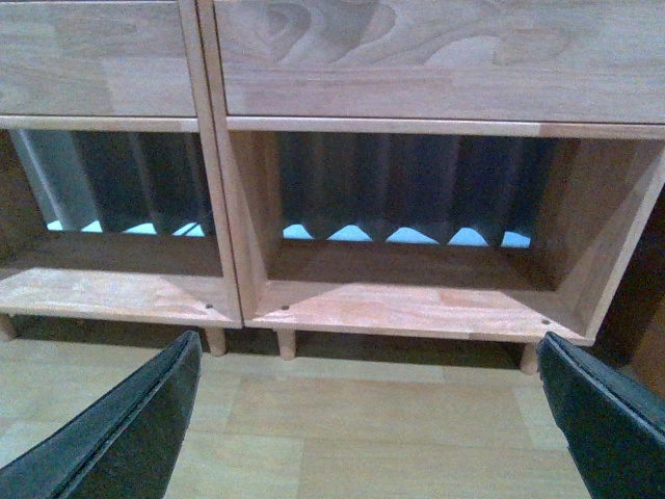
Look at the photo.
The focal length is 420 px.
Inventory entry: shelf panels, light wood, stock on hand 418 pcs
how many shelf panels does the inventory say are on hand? The inventory lists 418 pcs on hand.
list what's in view Wooden shelving units with short legs, a dark pleated surface behind them, a pale floor and two dark gripper fingers.
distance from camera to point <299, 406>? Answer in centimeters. 73.2 centimetres
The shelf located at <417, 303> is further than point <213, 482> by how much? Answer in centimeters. 16.1 centimetres
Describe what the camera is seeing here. Two dark gripper fingers reach in from the bottom corners toward light wooden shelving units with open backs, standing on short legs on a pale wood-look floor.
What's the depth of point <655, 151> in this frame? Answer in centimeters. 51.4 centimetres
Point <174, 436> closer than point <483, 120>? yes
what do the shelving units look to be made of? Light-coloured wood
